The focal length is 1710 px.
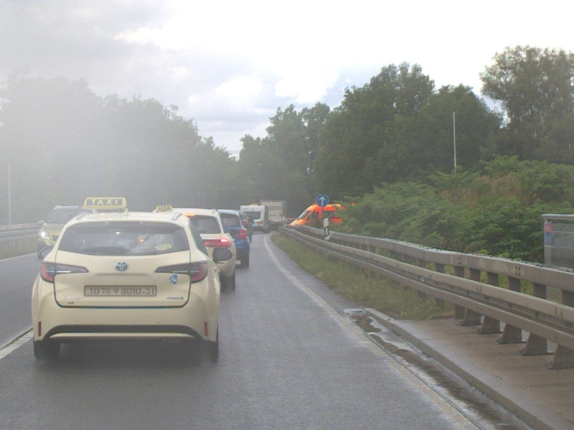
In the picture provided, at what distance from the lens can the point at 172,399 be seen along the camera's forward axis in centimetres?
1307

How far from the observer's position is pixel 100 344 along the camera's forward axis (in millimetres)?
15187

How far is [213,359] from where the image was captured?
15572 mm

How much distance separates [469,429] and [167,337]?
4329 mm

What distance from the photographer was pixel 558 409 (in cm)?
1213

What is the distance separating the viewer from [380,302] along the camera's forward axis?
27095mm

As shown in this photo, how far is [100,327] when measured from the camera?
15110 millimetres

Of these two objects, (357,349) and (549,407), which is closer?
(549,407)

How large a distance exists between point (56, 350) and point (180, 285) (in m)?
1.27

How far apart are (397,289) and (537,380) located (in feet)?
47.3

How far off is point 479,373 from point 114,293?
3285mm

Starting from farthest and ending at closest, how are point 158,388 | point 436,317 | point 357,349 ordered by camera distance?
point 436,317
point 357,349
point 158,388

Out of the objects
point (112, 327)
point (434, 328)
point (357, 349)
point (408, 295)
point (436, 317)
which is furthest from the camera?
point (408, 295)

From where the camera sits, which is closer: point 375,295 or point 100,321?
point 100,321

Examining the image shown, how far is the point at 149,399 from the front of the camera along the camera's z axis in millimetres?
13239

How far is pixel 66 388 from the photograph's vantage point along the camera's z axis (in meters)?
14.0

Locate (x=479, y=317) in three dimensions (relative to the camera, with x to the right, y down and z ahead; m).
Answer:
(2.20, 1.16, 19.73)

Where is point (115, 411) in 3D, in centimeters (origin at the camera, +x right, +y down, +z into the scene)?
(-124, 141, 1235)

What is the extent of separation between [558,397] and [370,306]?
13.1m

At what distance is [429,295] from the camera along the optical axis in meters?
25.9

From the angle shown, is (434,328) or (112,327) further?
(434,328)

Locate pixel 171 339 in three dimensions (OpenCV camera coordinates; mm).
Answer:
(-1026, 1098, 15178)

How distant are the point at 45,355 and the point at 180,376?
49.2 inches
